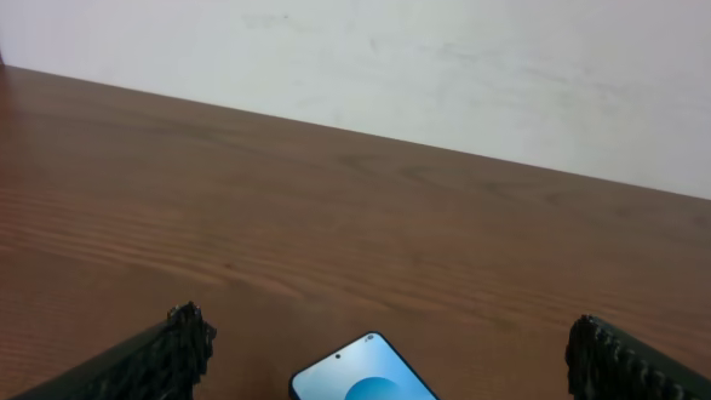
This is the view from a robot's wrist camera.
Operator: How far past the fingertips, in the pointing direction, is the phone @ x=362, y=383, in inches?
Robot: 4.1
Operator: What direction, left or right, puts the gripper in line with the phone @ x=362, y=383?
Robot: left
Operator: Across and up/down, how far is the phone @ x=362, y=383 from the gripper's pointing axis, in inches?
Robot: 0.6 left; 5.7 down
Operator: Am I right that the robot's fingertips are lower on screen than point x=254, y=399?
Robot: no
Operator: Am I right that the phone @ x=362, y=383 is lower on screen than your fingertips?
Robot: yes
